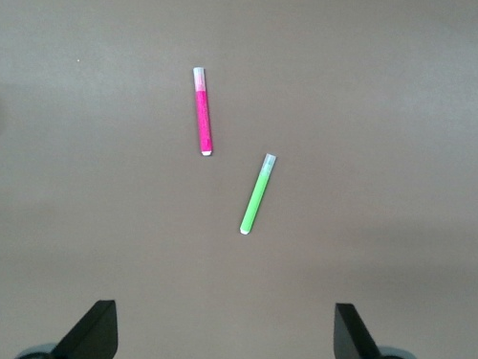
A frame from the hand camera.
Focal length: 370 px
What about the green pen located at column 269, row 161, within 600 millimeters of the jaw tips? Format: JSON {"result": true}
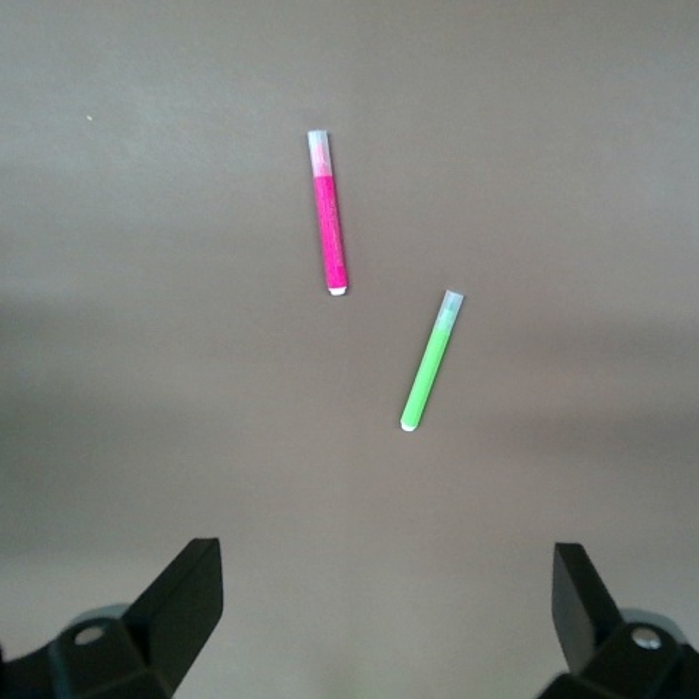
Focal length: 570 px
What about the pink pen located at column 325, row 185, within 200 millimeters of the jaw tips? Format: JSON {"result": false}
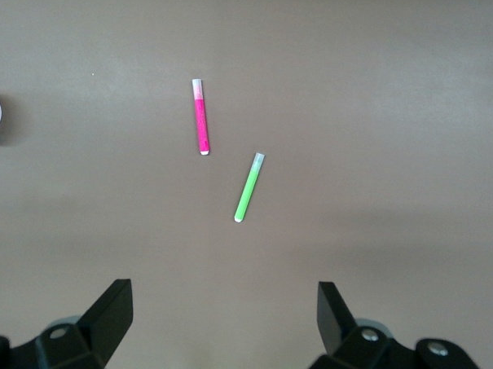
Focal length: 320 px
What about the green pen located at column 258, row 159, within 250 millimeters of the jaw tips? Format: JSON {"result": false}
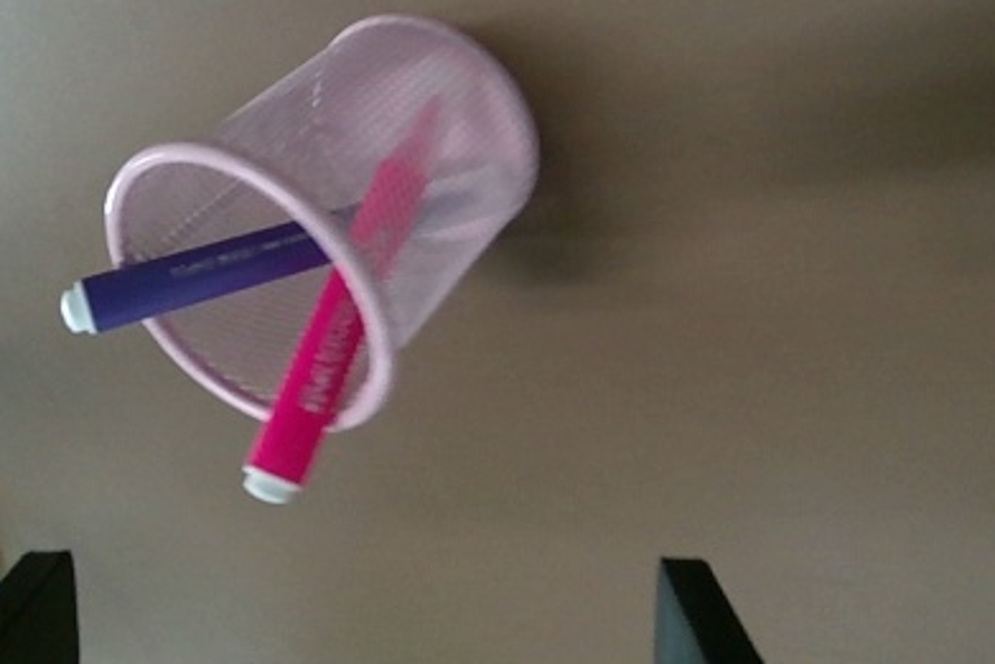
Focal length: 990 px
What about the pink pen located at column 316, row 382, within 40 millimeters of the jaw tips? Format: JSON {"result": false}
